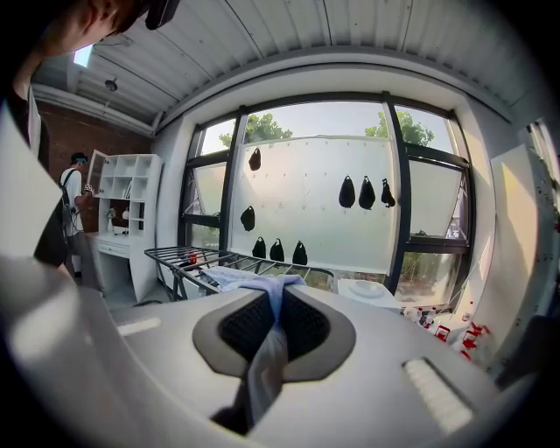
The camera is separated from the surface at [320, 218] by 112.2 centimetres.
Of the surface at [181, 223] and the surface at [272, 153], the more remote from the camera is the surface at [181, 223].
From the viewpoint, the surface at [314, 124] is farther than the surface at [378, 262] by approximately 18.4 centimetres.
